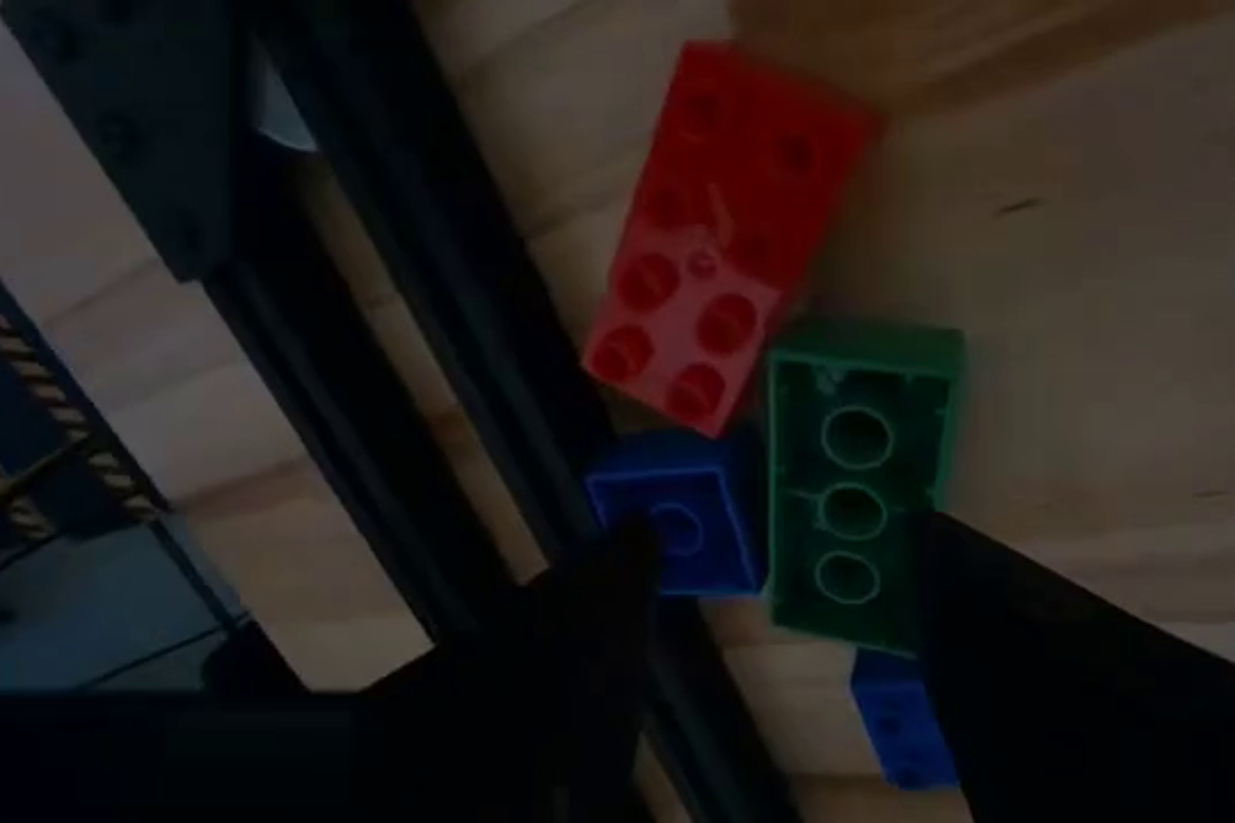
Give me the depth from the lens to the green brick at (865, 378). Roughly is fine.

roughly 13 centimeters

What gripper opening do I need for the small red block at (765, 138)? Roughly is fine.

roughly 3 centimeters

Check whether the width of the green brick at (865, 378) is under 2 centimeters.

nope

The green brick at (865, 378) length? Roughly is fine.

roughly 6 centimeters

